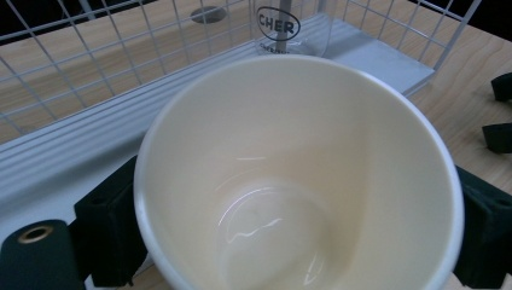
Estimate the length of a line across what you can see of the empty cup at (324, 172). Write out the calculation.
Real size ~ 8.4 cm
Opposite edges: (135, 172), (455, 172)
Size in pixels = 455 - 135 = 320 px
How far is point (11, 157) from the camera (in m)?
0.196
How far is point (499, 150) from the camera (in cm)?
20.5
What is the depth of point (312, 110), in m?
0.104
